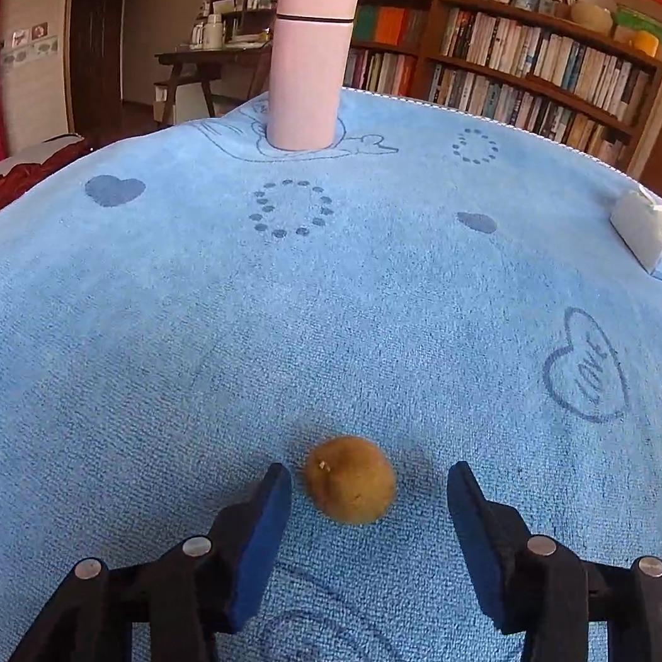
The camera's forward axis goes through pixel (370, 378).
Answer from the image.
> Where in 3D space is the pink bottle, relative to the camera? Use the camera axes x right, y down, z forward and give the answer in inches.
(-2.1, -9.3, 9.7)
